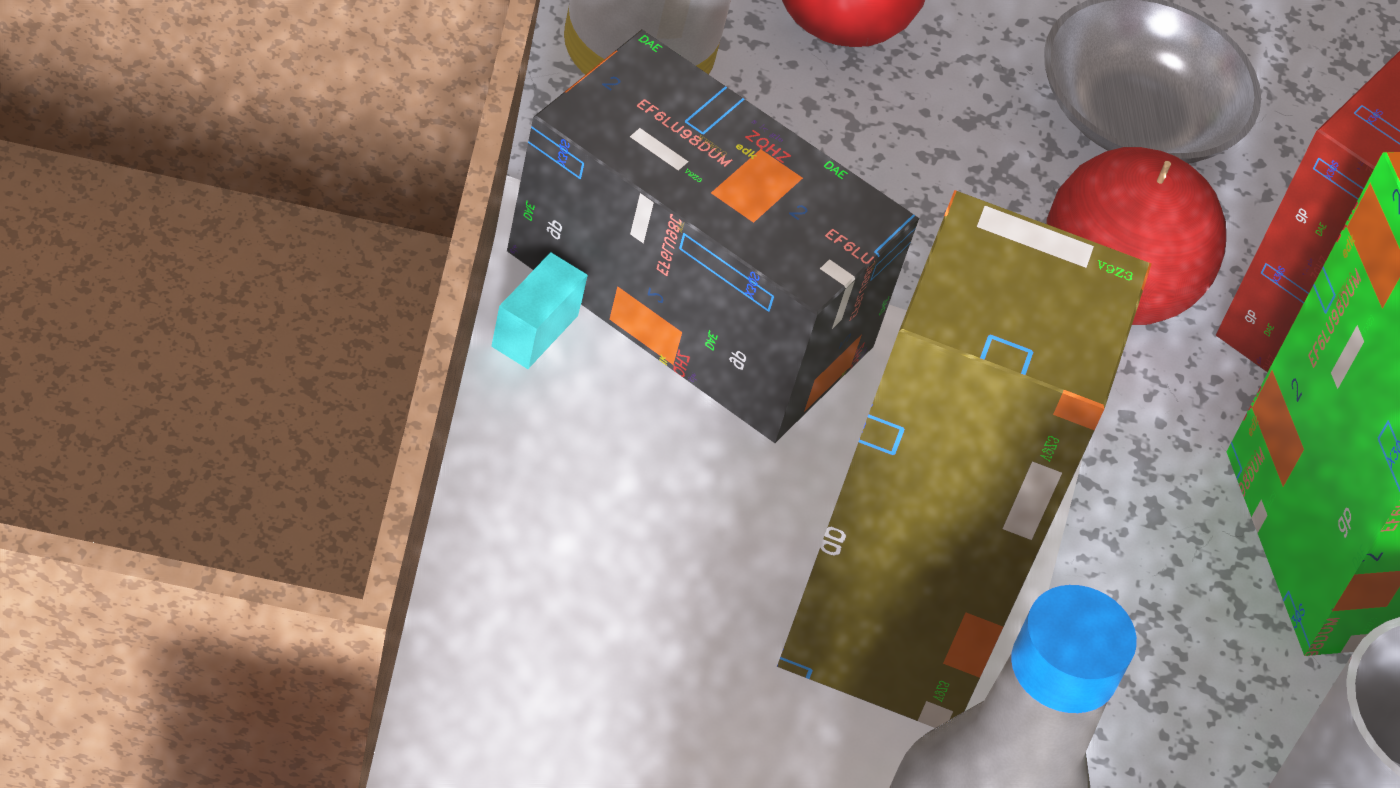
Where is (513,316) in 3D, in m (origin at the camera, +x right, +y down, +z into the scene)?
(-0.068, -0.028, 1.108)

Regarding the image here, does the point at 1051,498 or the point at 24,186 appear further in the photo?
the point at 24,186

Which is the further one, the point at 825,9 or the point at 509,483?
the point at 825,9

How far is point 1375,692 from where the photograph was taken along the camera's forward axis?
1052 mm

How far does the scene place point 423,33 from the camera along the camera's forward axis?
3.511ft

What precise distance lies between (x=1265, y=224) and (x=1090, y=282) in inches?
12.74

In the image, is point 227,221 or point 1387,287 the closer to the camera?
point 1387,287

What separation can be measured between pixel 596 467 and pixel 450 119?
0.451 ft

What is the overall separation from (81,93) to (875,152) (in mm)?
320

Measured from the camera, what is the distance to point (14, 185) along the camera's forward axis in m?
1.13

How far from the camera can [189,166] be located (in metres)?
1.14

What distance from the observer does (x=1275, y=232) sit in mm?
1147

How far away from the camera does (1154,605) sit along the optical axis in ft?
3.65

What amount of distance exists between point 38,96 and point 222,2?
0.313 ft

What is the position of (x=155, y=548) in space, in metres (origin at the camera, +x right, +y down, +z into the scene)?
(-0.188, 0.053, 1.042)

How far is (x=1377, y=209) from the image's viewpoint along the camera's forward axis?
3.397 feet

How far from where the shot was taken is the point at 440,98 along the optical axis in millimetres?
1094
